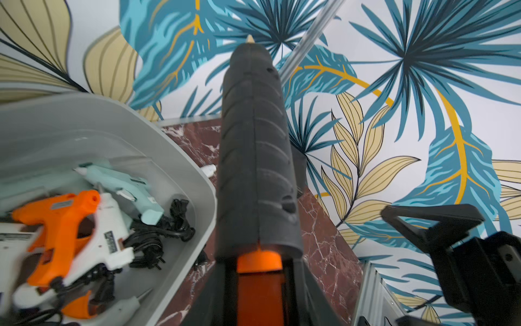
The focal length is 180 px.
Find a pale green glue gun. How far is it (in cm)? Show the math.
Location: (131, 187)
Edges: (96, 165), (162, 214)
Size in pixels = sqrt((162 - 96)**2 + (214 - 165)**2) = 82 px
True size ~ 13.2 cm
Distance from the camera = focal length * true size / size in pixels = 180 * 13.2 / 82 = 29.0 cm
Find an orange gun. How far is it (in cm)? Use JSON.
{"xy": [60, 212], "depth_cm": 23.7}
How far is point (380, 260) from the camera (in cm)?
68.4
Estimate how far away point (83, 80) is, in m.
0.319
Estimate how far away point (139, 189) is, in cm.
32.1
